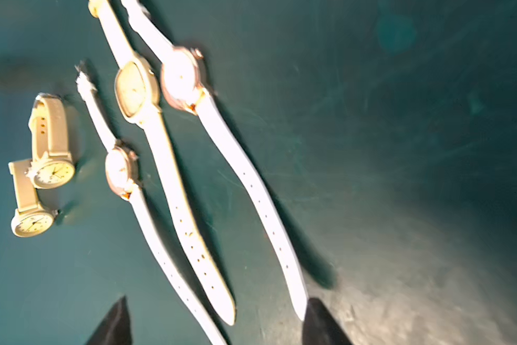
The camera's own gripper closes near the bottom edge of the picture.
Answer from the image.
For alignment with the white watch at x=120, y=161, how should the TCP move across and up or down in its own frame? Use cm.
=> 6.0 left, 3.6 down
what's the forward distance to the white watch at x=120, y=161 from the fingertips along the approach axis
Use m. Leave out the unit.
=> 0.135
